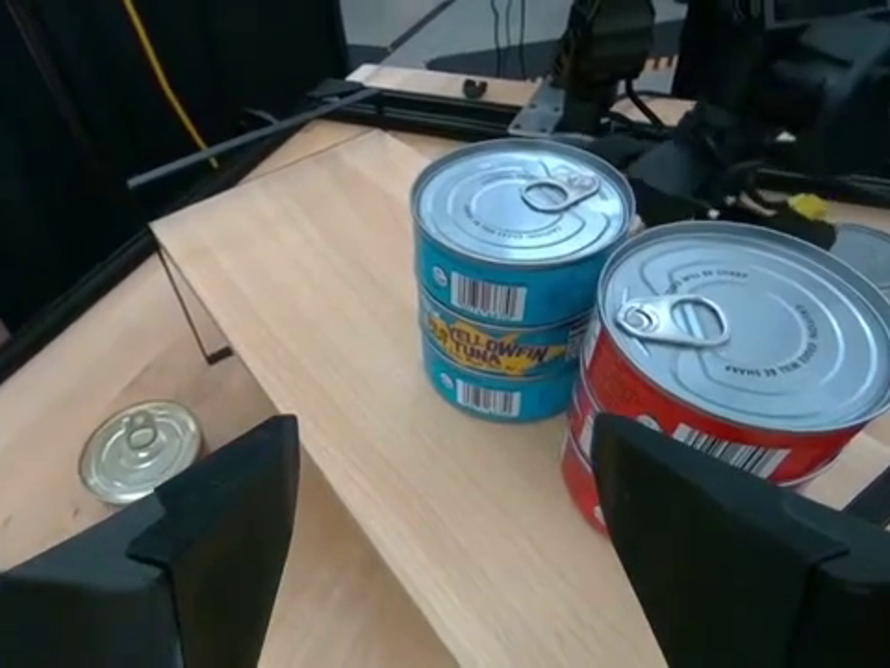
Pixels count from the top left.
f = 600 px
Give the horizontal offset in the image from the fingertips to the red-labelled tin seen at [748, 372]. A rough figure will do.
right by 10 cm
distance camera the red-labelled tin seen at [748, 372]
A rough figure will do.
around 17 cm
